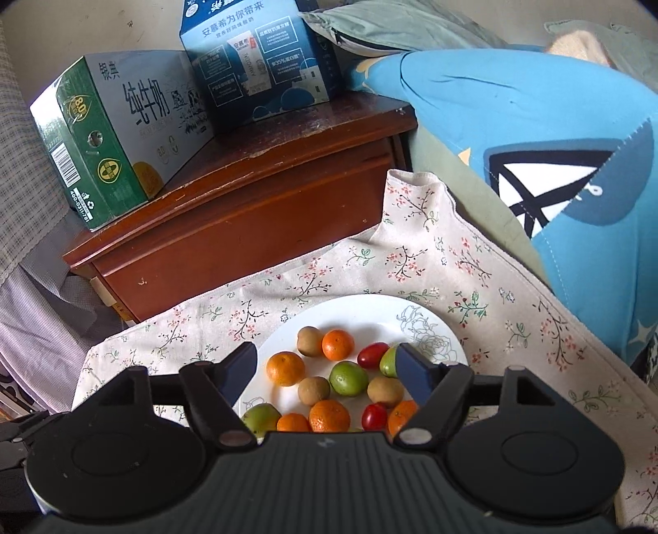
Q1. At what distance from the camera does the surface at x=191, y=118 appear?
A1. 43.9 centimeters

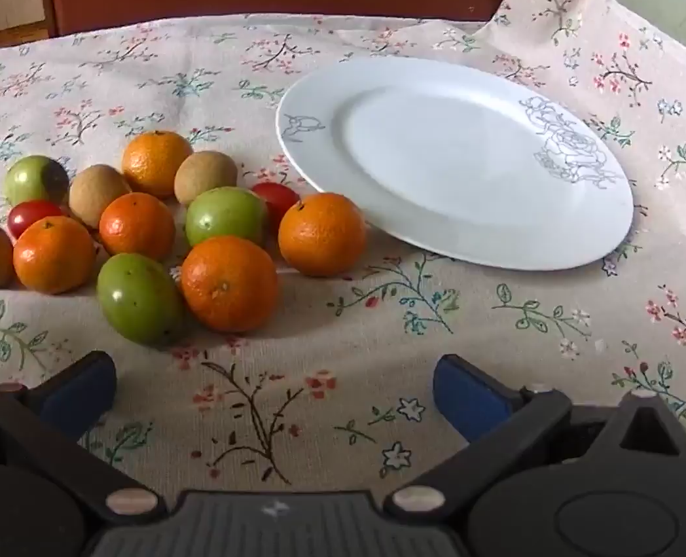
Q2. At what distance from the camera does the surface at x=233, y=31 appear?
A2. 35.2 centimeters

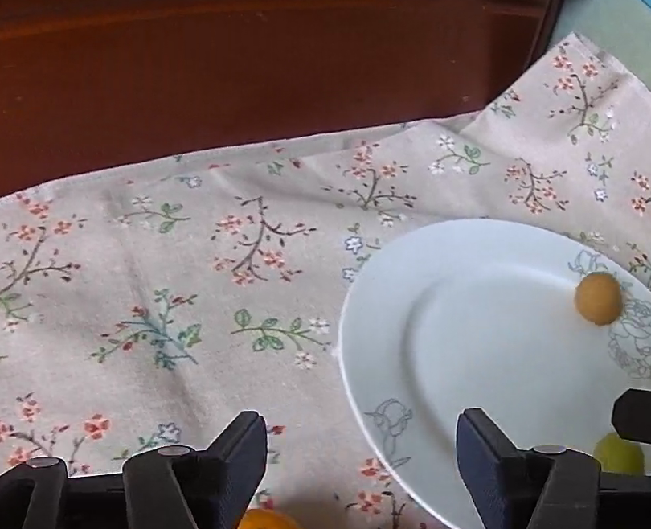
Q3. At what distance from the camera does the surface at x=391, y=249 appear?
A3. 31.1 centimeters

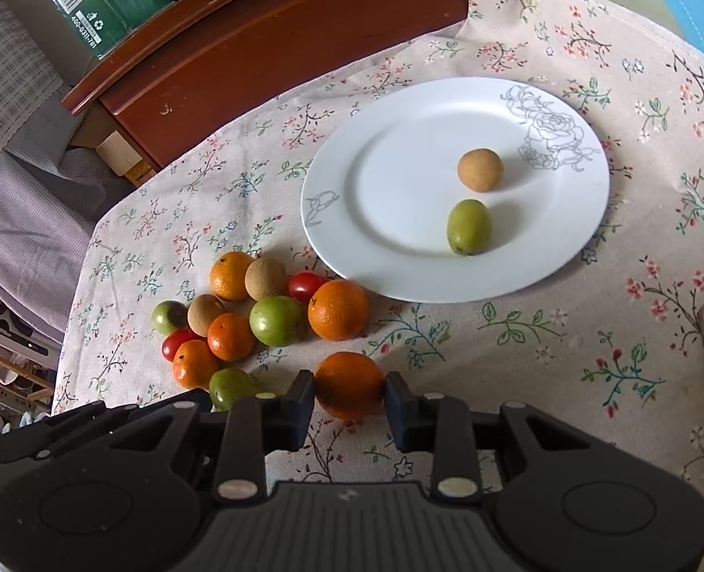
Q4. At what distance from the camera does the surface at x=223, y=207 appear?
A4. 31.2 centimeters

